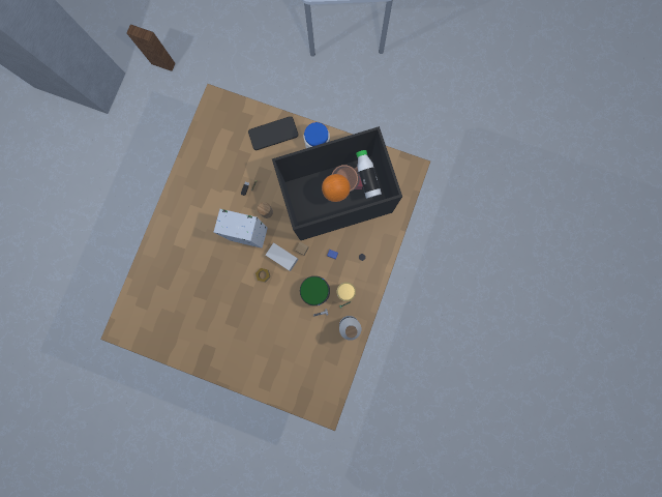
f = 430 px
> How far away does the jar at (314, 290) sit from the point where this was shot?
122 centimeters
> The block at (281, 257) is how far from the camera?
129 centimeters
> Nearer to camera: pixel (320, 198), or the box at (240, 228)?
the box at (240, 228)
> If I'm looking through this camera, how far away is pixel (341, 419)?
217 centimeters
